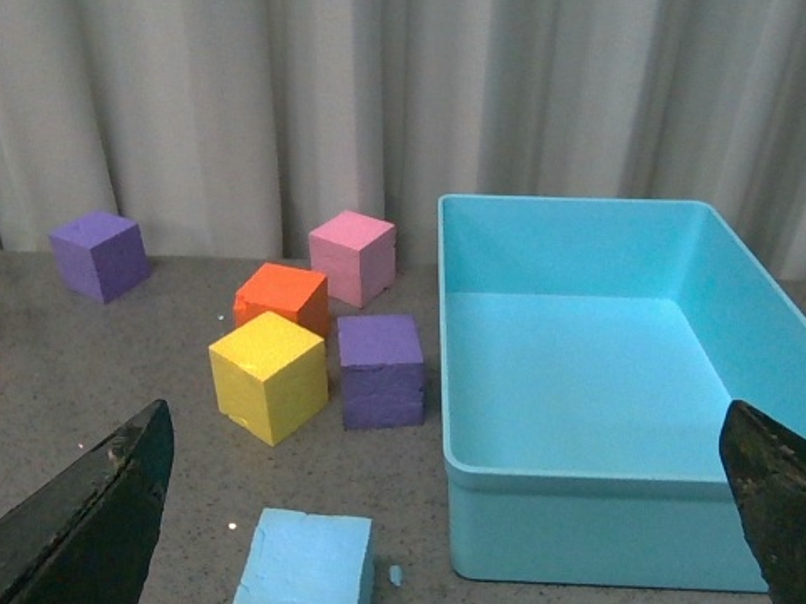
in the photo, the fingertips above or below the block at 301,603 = above
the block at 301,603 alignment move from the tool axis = left by 4 centimetres and down by 22 centimetres
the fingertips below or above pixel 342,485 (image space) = above
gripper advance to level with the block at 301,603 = 12 centimetres
